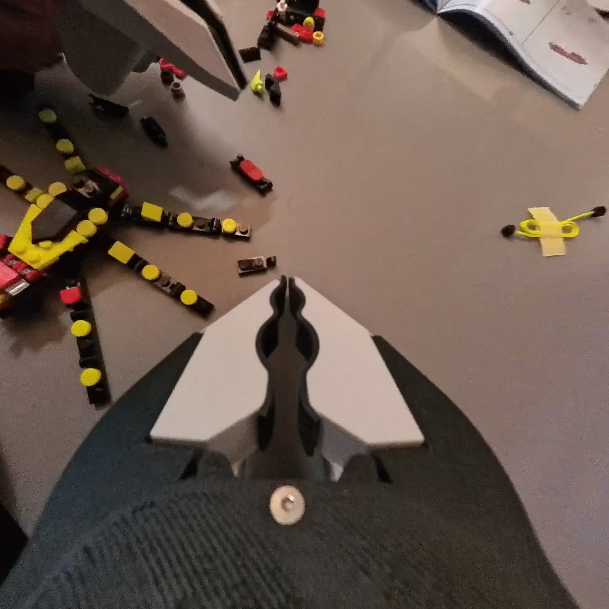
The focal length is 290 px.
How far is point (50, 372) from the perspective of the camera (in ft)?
0.440

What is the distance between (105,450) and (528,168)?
0.277 m

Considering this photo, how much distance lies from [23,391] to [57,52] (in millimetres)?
169

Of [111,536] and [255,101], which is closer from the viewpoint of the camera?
[111,536]

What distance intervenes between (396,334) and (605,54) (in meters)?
0.301

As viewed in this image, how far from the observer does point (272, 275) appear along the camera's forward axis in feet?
0.535

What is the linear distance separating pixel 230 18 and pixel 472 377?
0.287m

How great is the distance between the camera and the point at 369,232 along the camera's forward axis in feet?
0.587

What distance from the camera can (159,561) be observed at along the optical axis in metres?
0.042

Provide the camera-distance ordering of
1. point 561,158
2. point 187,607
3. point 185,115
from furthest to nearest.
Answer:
point 561,158 > point 185,115 > point 187,607

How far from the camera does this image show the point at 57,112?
0.167m

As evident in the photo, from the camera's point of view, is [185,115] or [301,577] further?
[185,115]

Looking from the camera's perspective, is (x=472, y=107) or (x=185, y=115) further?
(x=472, y=107)

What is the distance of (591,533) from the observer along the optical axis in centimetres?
15.4

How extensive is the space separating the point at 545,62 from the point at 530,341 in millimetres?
219

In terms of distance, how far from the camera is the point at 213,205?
168 millimetres

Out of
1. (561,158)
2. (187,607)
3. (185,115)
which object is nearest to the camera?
(187,607)

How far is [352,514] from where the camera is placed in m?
0.049

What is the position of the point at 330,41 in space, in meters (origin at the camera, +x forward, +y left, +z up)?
(0.212, -0.018, 0.191)

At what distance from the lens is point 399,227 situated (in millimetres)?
183

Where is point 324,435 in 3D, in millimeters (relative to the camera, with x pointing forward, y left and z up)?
(71, -5, -32)

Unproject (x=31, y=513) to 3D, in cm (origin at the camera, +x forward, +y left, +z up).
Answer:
(12.0, 11.9, -9.1)

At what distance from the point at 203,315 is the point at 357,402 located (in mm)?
102
